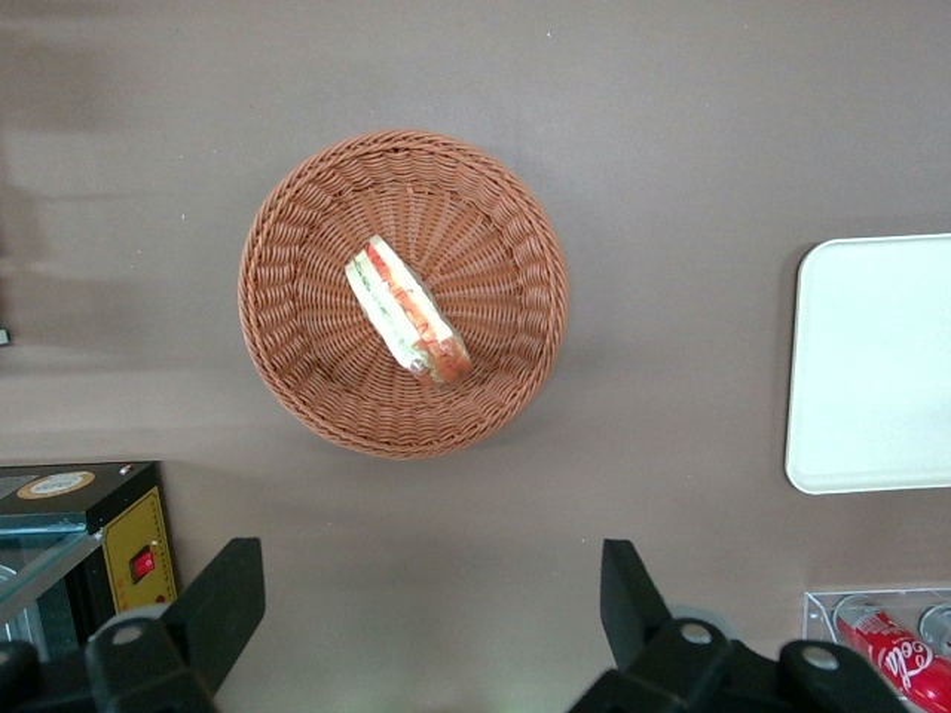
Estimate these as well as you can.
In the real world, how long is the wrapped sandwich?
0.130 m.

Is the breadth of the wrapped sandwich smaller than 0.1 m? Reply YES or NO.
YES.

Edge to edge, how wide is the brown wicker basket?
0.294 m.

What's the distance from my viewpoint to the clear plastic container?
0.647 m.

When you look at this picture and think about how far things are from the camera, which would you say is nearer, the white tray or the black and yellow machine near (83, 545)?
The black and yellow machine.

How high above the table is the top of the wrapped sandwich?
0.132 m.

